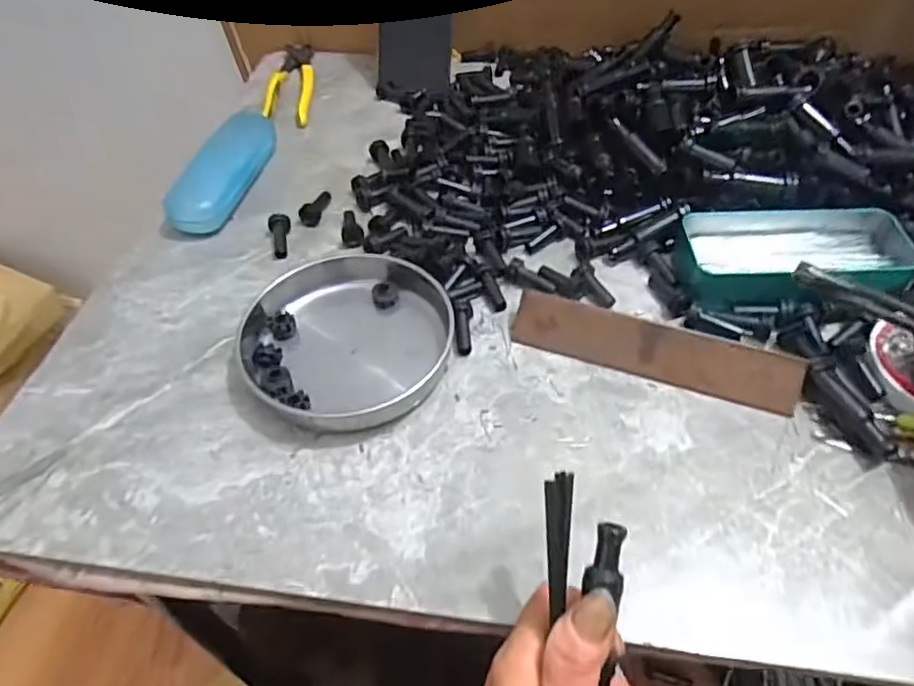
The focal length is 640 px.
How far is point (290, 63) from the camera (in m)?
0.670
